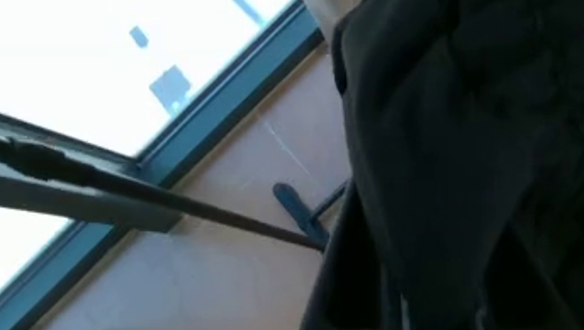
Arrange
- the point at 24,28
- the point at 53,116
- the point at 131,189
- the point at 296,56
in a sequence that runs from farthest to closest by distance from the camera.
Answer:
the point at 296,56 → the point at 53,116 → the point at 24,28 → the point at 131,189

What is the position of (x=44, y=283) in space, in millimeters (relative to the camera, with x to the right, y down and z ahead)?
(-608, 297, 1485)

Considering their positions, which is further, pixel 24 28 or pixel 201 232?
pixel 201 232

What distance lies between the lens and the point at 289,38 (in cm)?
138.3

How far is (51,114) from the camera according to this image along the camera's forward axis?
3.964ft

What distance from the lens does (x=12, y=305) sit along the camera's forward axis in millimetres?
1509

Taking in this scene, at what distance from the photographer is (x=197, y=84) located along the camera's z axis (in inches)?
55.23

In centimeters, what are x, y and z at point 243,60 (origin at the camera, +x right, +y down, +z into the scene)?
(-11.2, -25.7, 141.6)

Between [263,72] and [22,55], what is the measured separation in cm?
51.8

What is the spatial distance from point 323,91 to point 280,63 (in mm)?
121

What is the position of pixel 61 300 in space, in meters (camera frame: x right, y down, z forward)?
(-0.592, 0.355, 1.546)

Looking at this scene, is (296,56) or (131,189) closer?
(131,189)

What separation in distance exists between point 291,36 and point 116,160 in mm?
508

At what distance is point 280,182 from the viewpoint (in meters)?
1.365

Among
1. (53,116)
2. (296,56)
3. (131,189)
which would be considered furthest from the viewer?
(296,56)

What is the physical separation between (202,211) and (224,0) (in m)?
0.647

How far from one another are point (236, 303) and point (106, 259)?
0.398 meters

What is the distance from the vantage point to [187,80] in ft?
4.502

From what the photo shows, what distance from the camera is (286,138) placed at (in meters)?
1.393

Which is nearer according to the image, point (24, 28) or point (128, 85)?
point (24, 28)

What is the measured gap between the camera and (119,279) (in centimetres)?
149.7

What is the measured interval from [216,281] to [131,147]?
386mm

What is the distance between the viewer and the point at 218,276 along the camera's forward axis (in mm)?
1387
